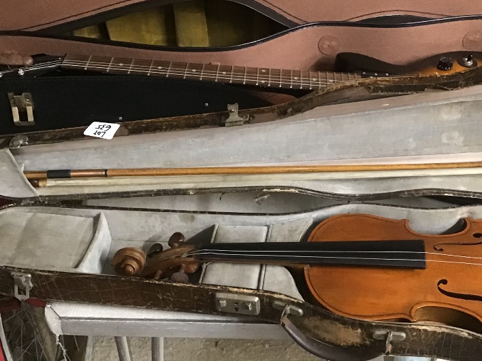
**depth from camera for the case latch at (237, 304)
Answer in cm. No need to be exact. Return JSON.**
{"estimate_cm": 72}

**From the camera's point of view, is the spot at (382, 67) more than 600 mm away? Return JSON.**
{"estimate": true}

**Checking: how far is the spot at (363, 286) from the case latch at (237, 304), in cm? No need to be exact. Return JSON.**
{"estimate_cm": 16}

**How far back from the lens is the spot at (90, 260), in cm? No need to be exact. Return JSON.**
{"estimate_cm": 78}

